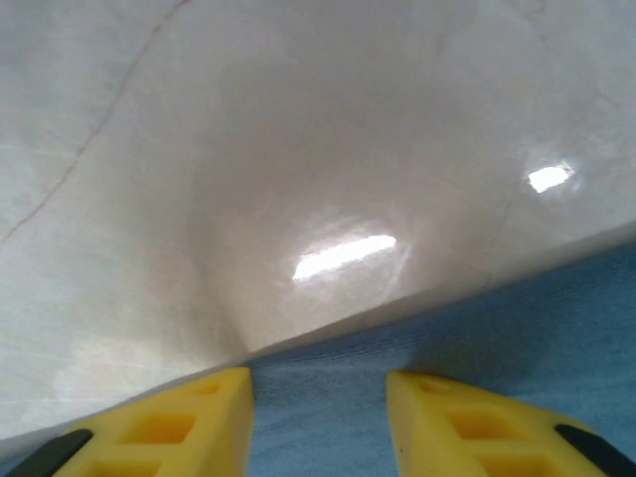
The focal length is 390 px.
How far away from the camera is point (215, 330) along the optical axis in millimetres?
87

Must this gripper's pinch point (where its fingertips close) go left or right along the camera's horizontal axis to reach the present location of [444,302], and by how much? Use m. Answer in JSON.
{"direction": "right", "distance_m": 0.024}

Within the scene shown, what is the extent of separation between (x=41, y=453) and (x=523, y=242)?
0.083 metres

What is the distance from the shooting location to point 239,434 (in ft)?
0.263

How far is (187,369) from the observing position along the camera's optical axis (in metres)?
0.097

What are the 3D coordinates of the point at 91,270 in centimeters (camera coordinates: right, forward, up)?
(-4.5, 7.9, -0.6)

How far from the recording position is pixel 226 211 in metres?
0.067

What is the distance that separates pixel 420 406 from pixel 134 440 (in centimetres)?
5.0

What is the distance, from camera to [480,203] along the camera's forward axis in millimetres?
62

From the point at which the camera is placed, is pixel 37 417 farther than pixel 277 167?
Yes

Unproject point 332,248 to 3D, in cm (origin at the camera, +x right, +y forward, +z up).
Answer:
(0.3, 7.0, -0.2)

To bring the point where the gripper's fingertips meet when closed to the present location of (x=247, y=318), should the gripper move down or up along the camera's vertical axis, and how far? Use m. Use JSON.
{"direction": "up", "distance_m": 0.018}

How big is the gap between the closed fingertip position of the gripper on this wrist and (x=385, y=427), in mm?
21

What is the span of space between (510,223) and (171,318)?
0.230ft

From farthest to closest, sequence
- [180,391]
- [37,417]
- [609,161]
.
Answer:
[37,417] → [180,391] → [609,161]

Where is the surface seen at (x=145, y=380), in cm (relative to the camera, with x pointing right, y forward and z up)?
(-4.4, 10.1, -3.7)

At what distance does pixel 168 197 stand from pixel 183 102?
0.68 inches

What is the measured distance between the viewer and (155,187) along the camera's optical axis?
6.6 centimetres

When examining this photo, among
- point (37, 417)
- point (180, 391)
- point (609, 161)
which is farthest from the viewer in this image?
point (37, 417)

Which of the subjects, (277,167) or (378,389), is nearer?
(277,167)

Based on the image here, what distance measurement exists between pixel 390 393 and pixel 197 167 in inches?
2.56

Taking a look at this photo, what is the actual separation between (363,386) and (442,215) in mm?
45

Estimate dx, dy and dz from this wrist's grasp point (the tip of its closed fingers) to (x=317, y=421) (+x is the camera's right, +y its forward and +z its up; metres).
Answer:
(0.000, 0.006, -0.011)

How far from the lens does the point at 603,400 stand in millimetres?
81

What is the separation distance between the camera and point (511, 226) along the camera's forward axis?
0.064 m

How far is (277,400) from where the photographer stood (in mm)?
95

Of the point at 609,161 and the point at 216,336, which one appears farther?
the point at 216,336
